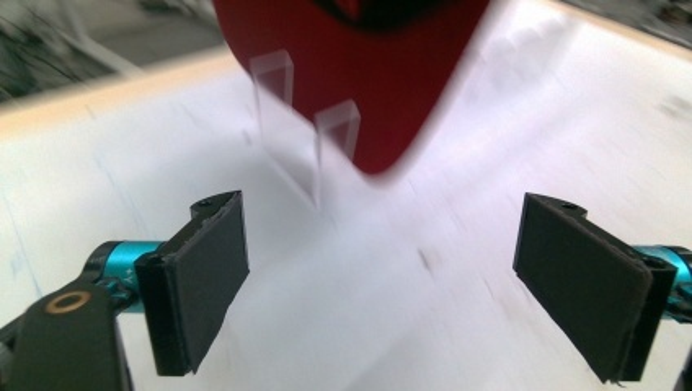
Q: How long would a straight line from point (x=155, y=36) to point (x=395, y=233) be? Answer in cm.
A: About 183.6 centimeters, straight-line.
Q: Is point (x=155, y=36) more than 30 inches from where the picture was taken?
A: yep
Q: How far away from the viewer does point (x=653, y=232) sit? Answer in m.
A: Approximately 0.238 meters.
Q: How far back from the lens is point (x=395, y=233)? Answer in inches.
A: It's roughly 8.5 inches from the lens.
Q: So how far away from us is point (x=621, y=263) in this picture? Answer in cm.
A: Maybe 6.7 centimeters.
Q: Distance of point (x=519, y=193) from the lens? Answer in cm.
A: About 25.1 centimeters.
